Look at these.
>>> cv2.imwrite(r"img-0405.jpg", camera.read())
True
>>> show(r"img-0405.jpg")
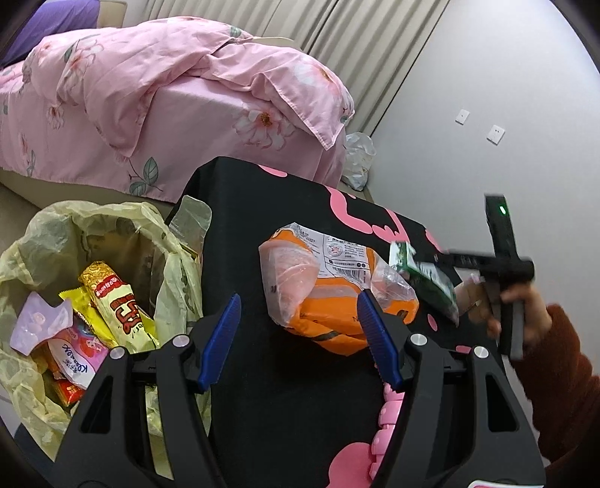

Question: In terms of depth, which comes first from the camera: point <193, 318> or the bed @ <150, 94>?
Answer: Point <193, 318>

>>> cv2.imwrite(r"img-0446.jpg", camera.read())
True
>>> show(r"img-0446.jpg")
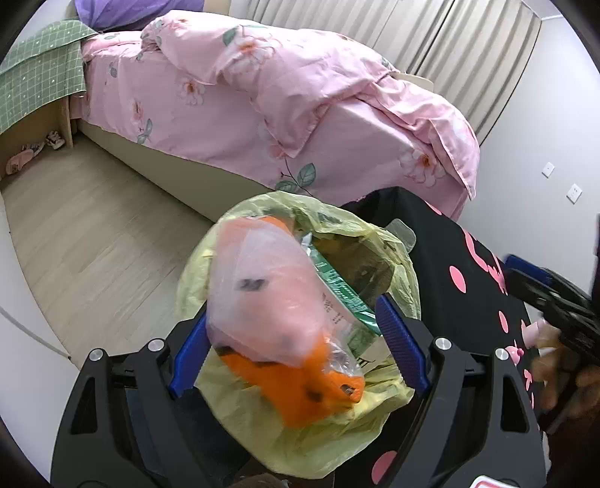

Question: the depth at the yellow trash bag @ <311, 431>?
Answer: 12.5 cm

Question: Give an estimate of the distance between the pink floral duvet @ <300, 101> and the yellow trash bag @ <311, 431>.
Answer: 46.7 cm

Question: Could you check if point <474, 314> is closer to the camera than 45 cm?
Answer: Yes

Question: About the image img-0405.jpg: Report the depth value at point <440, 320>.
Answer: 28.7 cm

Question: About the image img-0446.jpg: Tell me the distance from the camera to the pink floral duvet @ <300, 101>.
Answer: 37.2 cm

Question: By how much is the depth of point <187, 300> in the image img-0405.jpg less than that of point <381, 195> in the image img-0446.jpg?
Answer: 21.7 cm

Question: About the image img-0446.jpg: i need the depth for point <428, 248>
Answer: 27.3 cm

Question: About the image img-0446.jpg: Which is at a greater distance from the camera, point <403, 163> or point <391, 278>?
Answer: Point <403, 163>

